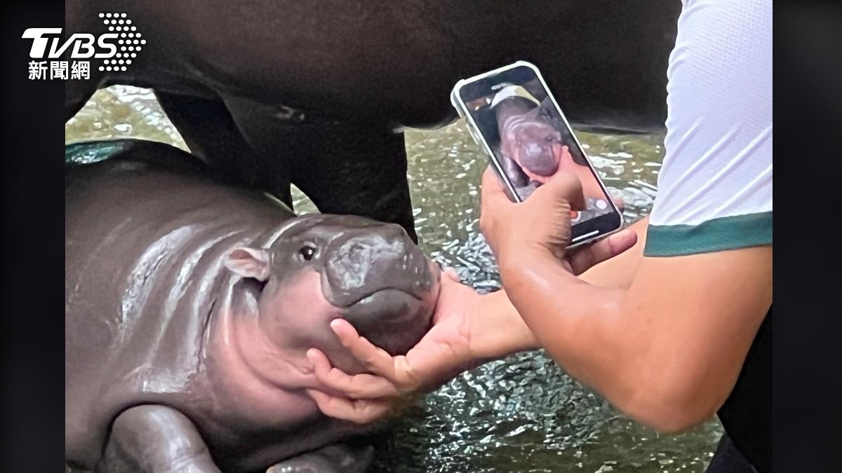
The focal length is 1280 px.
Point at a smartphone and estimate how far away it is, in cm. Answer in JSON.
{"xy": [533, 143], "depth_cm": 97.7}
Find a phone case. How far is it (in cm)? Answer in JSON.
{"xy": [489, 153], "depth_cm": 97.6}
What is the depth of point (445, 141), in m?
0.989
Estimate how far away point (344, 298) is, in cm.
96.4
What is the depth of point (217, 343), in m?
0.991
